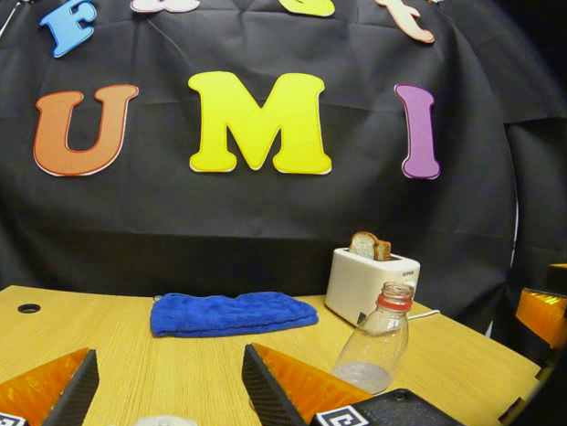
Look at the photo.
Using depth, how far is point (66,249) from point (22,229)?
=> 150 millimetres
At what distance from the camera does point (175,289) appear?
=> 642 millimetres
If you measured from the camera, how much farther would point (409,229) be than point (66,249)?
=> 220 millimetres
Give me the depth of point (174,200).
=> 633 millimetres
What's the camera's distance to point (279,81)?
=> 714 millimetres
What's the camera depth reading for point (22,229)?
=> 526 millimetres
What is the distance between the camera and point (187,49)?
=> 676 millimetres
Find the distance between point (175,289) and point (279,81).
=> 661 millimetres
